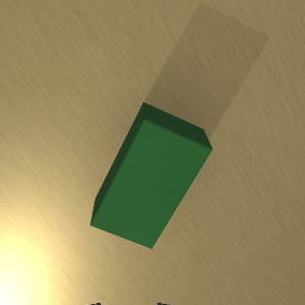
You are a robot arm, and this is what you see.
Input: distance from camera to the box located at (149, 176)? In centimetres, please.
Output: ~20.9 cm.
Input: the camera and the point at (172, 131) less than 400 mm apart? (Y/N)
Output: Y.
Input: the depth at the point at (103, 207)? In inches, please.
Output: ~8.5 in.
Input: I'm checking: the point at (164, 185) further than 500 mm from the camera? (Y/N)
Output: N.
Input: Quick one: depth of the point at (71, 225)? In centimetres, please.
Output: ~26.1 cm.
